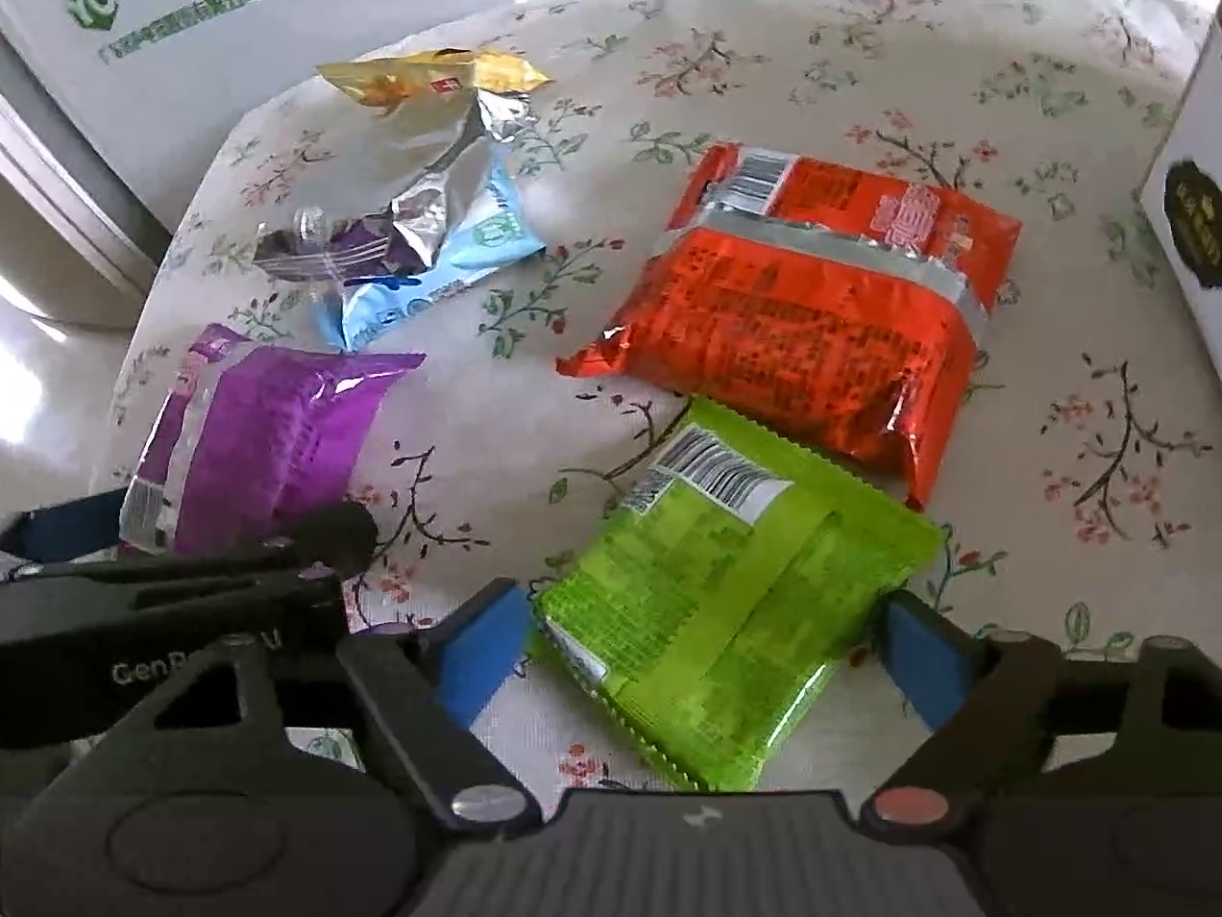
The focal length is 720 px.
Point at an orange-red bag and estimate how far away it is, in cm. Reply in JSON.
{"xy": [816, 295], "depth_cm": 16.8}
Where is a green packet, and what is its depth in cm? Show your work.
Position in the image: (714, 604)
Opposite edges: (622, 722), (826, 461)
Size in the image = √((826 - 622)² + (722 - 461)²) = 331 px
Real size ≈ 7.3 cm
Distance = focal length × real size / size in the image = 720 × 7.3 / 331 = 15.9 cm
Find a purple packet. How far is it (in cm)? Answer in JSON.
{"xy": [260, 430], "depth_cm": 16.7}
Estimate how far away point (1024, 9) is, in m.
0.272
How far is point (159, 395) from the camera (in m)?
0.226
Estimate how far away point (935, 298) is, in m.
0.164
